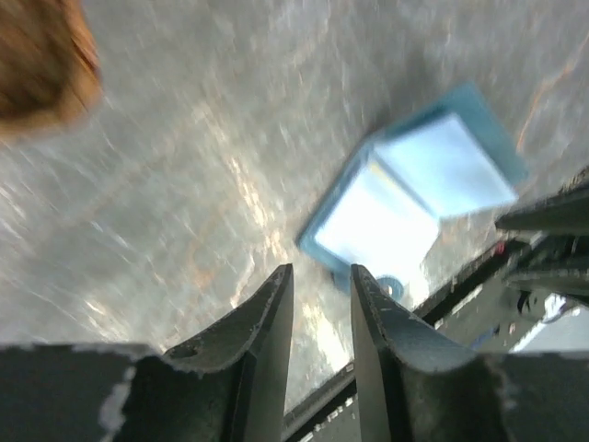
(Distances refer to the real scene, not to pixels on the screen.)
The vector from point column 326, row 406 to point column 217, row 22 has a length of 11.3 inches.
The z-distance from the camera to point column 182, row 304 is 9.5 inches.
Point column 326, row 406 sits 12.7 inches from the camera.
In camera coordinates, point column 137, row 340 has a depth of 9.3 inches.
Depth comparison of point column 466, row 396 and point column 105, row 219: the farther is point column 105, row 219.
